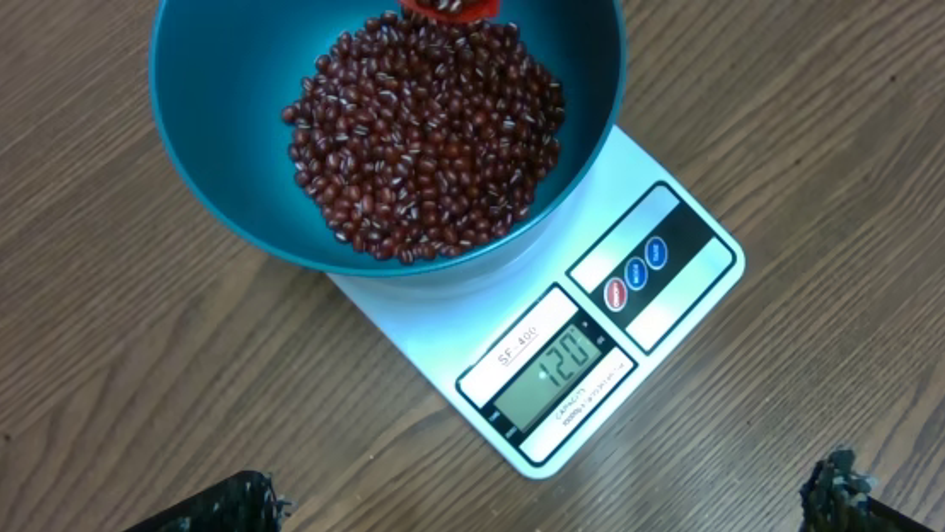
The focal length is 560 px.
Q1. Give the depth of the scale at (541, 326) relative to the camera.
A1. 25.9 centimeters

Q2. Please give the three-axis offset from the jaws to the blue bowl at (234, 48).
A2. 12.8 centimeters to the left, 6.9 centimeters up and 17.8 centimeters forward

Q3. So if I just push forward from here, do I pass within 2 centimeters of the scale? Return a boolean.
A3. False

